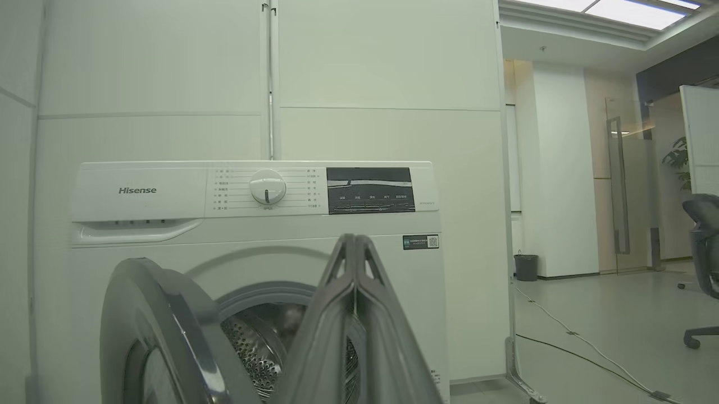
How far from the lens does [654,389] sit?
998mm

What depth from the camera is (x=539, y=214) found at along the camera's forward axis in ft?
9.632

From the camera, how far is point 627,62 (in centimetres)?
319.6

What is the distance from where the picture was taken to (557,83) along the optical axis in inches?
121.42

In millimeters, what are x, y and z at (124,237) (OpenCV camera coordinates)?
(-331, 55, 386)

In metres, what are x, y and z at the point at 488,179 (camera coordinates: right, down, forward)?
(0.502, -0.073, 1.050)

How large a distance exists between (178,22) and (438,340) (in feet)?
3.967

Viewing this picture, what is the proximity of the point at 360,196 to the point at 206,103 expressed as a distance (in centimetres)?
76.1

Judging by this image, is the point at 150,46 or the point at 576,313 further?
the point at 576,313

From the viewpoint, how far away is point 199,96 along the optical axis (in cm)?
91.5

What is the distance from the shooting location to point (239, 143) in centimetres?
92.5

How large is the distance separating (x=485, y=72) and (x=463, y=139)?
282mm

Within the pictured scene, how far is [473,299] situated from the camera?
104.6 centimetres

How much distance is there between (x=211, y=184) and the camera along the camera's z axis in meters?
0.417

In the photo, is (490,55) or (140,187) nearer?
(140,187)

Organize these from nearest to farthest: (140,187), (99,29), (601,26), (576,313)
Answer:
(140,187), (99,29), (576,313), (601,26)

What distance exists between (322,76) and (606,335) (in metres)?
2.031

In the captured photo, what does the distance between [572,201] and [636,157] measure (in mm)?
1048

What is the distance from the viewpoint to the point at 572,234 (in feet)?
9.686

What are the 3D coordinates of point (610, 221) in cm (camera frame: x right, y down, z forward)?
(284.9, 26.0, 300.3)

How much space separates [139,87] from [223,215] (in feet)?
2.676

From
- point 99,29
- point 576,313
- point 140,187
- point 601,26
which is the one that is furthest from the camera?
point 601,26
